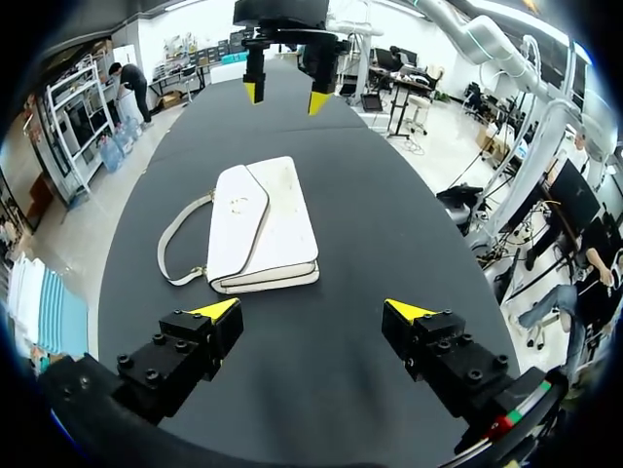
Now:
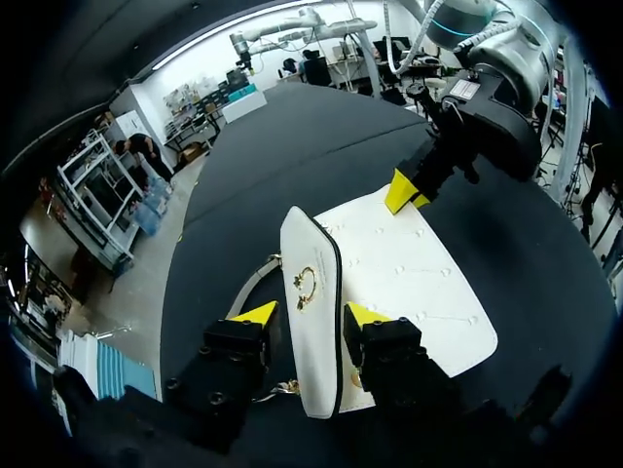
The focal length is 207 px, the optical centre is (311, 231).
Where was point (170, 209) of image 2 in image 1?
[135, 150]
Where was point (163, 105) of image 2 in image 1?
[160, 47]
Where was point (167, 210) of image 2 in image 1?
[132, 150]
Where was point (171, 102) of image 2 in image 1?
[169, 46]
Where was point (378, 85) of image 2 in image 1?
[362, 87]
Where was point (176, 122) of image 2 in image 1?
[167, 66]
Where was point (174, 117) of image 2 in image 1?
[167, 61]
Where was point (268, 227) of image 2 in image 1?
[209, 173]
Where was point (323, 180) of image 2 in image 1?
[259, 151]
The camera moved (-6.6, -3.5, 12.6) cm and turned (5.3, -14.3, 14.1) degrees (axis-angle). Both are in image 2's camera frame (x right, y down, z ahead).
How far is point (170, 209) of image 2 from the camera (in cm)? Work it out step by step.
Match in image 1: (135, 150)
Lens distortion: too large to triangulate
Depth by eye: about 274.7 cm
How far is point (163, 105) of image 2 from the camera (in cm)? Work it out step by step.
Match in image 1: (160, 47)
Lens distortion: too large to triangulate
Depth by eye: about 351.0 cm
